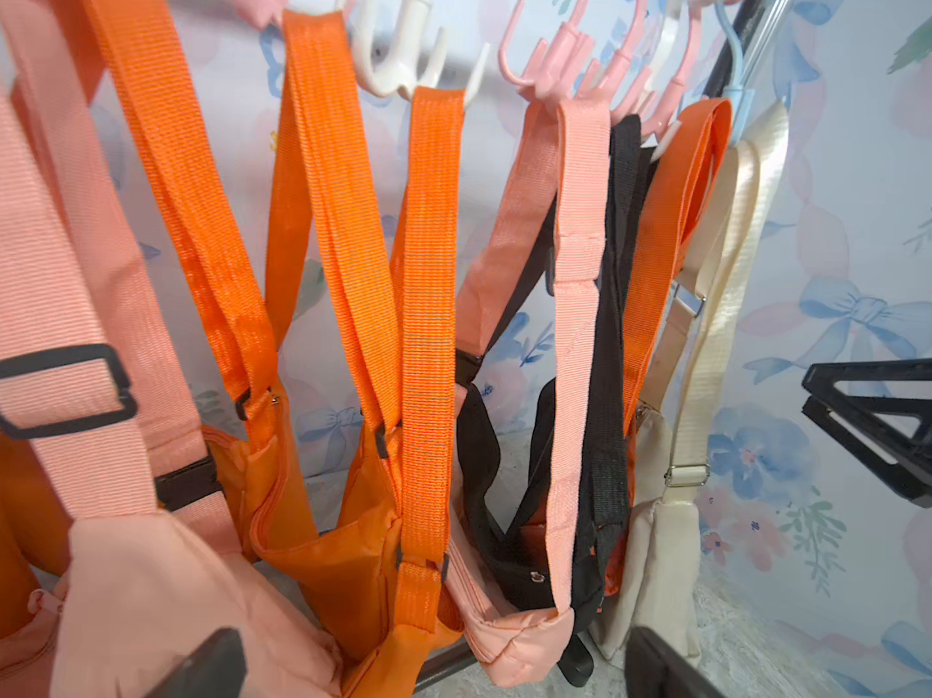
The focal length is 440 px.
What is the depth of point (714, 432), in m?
0.713
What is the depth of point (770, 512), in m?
0.657
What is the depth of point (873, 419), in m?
0.253
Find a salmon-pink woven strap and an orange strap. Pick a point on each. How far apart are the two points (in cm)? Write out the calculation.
Salmon-pink woven strap: pixel (582, 113), depth ~ 25.0 cm
Orange strap: pixel (132, 22), depth ~ 16.1 cm
Offset across the image ~ 19.6 cm
Depth offset = 25.0 - 16.1 = 8.9 cm
Total distance = sqrt(offset across the image**2 + depth offset**2) = sqrt(19.6**2 + 8.9**2) = 21.5 cm
